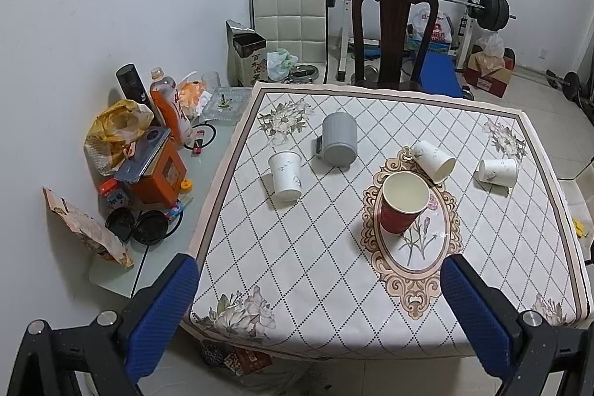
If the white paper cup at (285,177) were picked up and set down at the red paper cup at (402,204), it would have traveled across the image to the right.
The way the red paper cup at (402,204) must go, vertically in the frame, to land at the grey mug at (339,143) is up.
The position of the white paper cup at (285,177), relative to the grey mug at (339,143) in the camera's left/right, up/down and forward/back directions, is 114 mm left, 71 mm down and 30 mm back.
